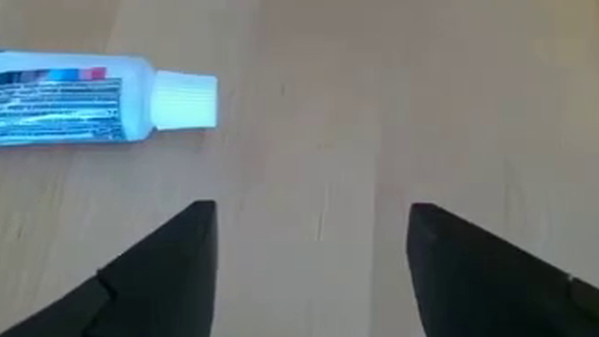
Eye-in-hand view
If you stood behind the camera looking the way it points, which hand would be on the side of the white cap at (183, 102): right or left?
=> Left.
To centre the white cap at (183, 102) in the next shot, should the wrist yaw right or left?
=> Left.
